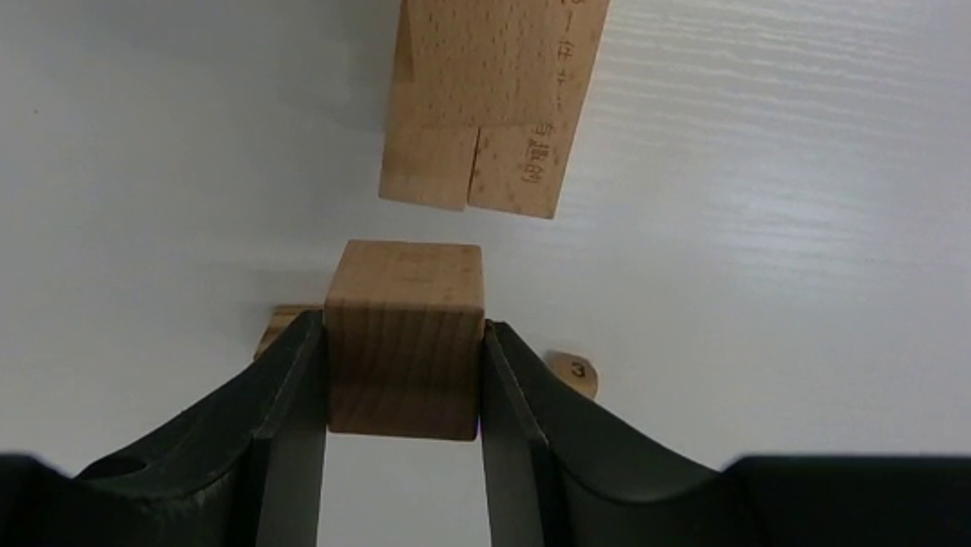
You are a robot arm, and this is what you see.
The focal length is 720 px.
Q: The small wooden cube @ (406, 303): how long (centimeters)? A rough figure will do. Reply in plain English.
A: It's about 4 centimetres long.
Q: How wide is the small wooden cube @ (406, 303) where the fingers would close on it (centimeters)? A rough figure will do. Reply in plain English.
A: Best guess: 3 centimetres.
